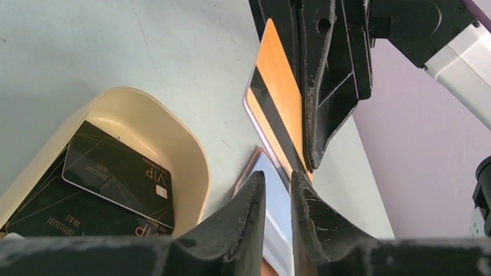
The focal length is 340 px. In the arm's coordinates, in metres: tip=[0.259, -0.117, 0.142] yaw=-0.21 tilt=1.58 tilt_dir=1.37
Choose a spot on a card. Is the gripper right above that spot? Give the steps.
Card: pixel (105, 168)
Spot straight below the gripper: (99, 247)
Error right in the image ~ -0.023 m
Error up in the image ~ 0.038 m
Image right, in the arm's axes = (cos(yaw), sin(yaw)) = (cos(-0.21), sin(-0.21)) = (0.978, -0.208)
Image up, in the arm's axes = (-sin(yaw), cos(yaw)) = (0.208, 0.978)
Move = error right * image right + error up * image up = -0.023 * (0.978, -0.208) + 0.038 * (0.208, 0.978) = (-0.015, 0.042) m
Goal = tip + move = (0.259, -0.117) + (-0.015, 0.042) = (0.244, -0.075) m
Length of the move = sqrt((-0.015)**2 + 0.042**2) = 0.045 m
Lined up (within 0.02 m)? 0.045 >= 0.02, so no
